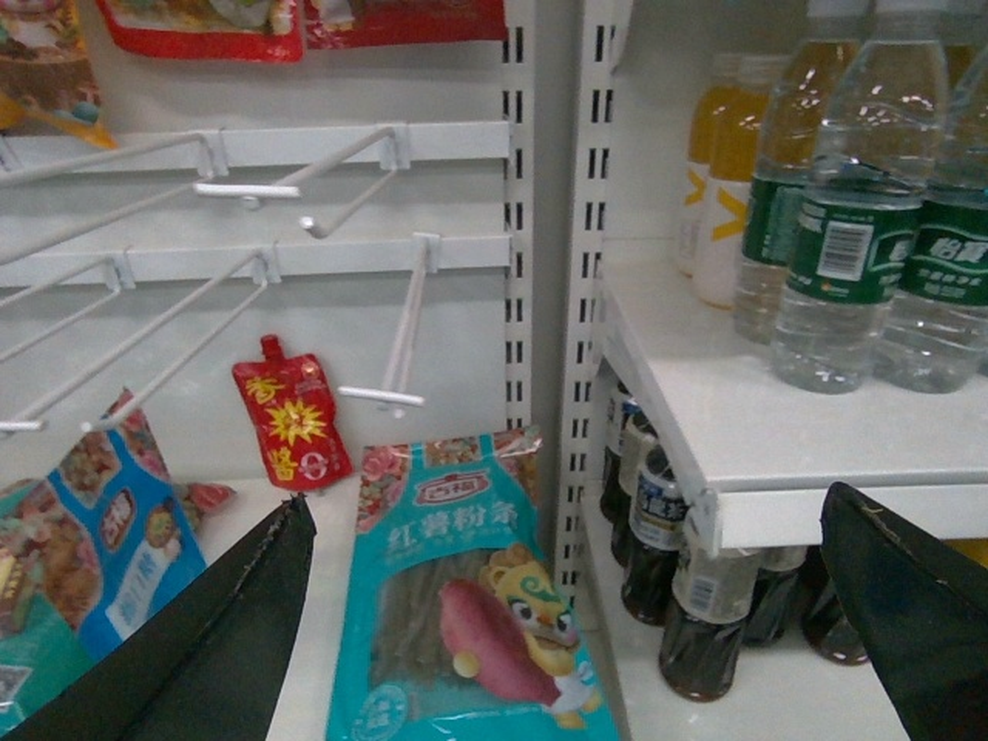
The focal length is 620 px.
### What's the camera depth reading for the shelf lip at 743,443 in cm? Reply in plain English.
The camera depth at the shelf lip at 743,443 is 34.1 cm.

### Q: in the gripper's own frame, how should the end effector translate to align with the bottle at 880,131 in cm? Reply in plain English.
The end effector points straight at the bottle at 880,131 after shifting 18.5 cm to the right and 2.3 cm up.

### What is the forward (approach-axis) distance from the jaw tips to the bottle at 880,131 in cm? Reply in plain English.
To be level with the bottle at 880,131, the gripper must still advance 26.4 cm.

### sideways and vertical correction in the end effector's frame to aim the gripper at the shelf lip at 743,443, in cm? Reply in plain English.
The alignment correction needed for the shelf lip at 743,443 in the end effector's frame is 12.2 cm to the right and 13.0 cm down.

